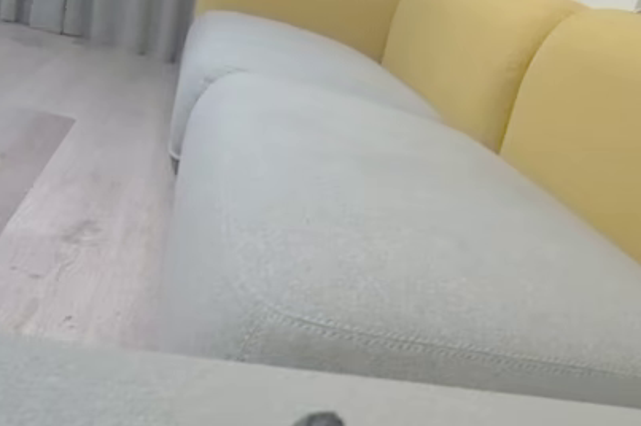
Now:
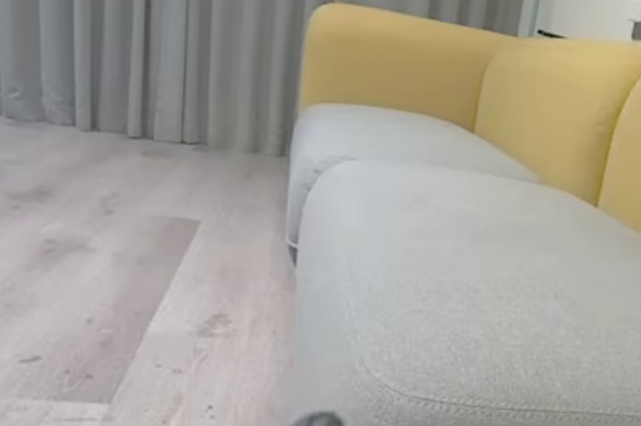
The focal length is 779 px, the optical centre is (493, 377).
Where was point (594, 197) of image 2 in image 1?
[495, 143]
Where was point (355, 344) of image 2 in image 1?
[231, 257]
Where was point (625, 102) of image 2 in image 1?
[536, 52]
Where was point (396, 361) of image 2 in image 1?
[273, 278]
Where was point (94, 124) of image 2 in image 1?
out of view
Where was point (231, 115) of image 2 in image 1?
[119, 10]
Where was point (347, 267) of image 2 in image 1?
[230, 180]
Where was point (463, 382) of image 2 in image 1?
[342, 306]
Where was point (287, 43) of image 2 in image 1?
out of view
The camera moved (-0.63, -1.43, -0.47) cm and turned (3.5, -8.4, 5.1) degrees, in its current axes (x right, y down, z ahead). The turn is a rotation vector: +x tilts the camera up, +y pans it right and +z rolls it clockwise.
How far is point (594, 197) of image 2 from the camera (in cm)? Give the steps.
Same point in image 1: (495, 143)
Lens distortion: small
Without the rotation = (495, 143) rotated by (-3.5, 8.4, -5.1) degrees = (590, 188)
Shift in y = 188 − 197 = -9 px, too small to triangulate
Depth by eye ≈ 170.7 cm
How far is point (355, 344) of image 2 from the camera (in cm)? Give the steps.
Same point in image 1: (231, 257)
Lens distortion: small
Without the rotation = (231, 257) rotated by (-3.5, 8.4, -5.1) degrees = (347, 327)
Shift in y = 327 − 344 = -17 px
Pixels from centre = 327 − 377 = -50 px
Depth = (focal length × move down − pixels from centre × move ahead) ÷ shift = (779 × (-1.43) − (-50) × (-0.47)) ÷ (-17) = (-1113.97 − 23.5) ÷ (-17) = -1137.47 ÷ (-17) = 66.9 cm
